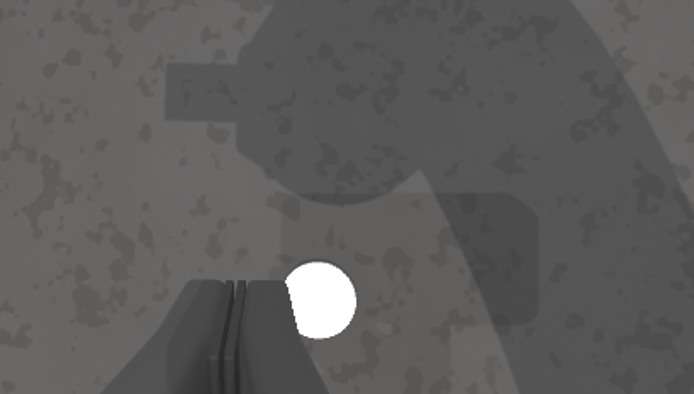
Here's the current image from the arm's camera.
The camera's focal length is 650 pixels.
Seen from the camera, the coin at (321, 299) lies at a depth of 20 centimetres.
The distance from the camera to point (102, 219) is 20 centimetres.
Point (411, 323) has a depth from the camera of 21 centimetres.
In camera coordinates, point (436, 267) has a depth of 20 centimetres.
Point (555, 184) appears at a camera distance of 20 centimetres.
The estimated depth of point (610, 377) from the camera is 21 centimetres.
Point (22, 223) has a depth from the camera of 20 centimetres.
